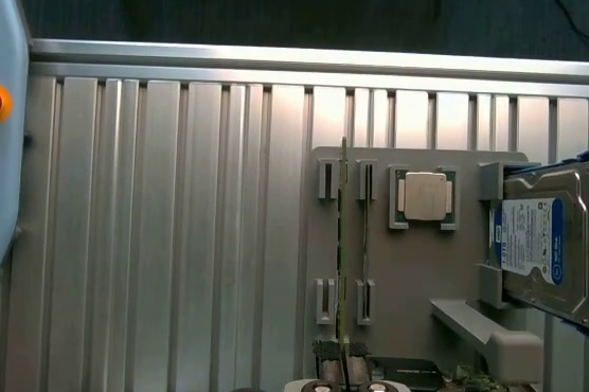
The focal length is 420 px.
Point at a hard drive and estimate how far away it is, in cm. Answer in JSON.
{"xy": [559, 235], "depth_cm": 27.7}
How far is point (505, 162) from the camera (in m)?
0.357
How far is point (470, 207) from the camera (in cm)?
39.2
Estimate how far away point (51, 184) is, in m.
0.393
